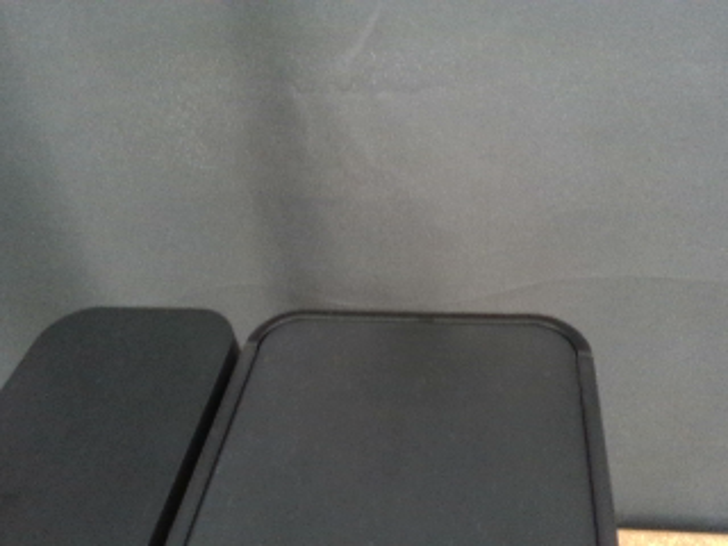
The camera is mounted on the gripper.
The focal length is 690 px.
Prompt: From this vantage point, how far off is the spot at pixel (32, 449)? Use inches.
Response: 8.7 in

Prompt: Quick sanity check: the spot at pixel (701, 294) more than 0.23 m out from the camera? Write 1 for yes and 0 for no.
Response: 1

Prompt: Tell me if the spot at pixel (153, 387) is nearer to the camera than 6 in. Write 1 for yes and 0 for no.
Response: 0

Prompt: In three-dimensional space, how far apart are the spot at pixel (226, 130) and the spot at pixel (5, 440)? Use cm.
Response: 20.5 cm

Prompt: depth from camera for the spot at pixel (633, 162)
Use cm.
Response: 37.2 cm

